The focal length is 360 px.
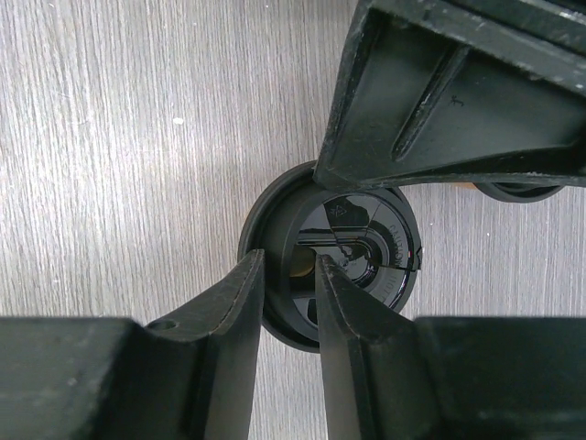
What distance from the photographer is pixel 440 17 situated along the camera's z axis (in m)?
0.07

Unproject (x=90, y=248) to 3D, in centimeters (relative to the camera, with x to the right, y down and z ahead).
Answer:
(-12.8, 1.8, 22.2)

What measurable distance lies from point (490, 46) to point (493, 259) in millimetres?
281

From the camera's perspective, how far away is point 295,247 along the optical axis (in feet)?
0.48

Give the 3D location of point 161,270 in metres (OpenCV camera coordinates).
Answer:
(-0.087, 0.034, 0.235)

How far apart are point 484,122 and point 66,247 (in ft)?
0.76

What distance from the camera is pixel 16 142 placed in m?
0.21

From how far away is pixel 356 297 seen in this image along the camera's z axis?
0.312ft

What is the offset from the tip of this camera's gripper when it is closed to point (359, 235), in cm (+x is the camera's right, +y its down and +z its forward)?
(3.1, -1.1, 0.5)

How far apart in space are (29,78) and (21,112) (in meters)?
0.02

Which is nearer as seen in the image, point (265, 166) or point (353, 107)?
point (353, 107)

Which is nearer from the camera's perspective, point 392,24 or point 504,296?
point 392,24

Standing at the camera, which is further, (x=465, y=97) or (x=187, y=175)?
(x=187, y=175)

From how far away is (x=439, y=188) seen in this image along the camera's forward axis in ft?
0.94

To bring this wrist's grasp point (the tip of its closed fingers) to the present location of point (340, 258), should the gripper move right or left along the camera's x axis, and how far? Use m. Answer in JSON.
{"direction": "right", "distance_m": 0.022}

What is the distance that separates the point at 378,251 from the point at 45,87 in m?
0.21

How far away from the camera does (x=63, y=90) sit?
0.21 m

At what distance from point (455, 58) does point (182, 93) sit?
0.19 m

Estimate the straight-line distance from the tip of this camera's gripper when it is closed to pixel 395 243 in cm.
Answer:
5.0

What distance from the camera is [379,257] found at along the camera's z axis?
0.518 ft

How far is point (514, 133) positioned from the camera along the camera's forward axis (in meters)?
0.09

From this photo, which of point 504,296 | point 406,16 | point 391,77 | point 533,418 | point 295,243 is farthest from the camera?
point 504,296

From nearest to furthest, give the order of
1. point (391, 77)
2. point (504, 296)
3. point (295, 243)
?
point (391, 77), point (295, 243), point (504, 296)

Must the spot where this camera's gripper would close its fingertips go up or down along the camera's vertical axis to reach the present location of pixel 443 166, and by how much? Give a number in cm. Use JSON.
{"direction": "up", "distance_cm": 3.4}

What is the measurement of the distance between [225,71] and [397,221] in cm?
15.2

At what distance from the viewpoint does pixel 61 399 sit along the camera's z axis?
1.19 inches

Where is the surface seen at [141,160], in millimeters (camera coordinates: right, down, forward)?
(-97, -37, 225)
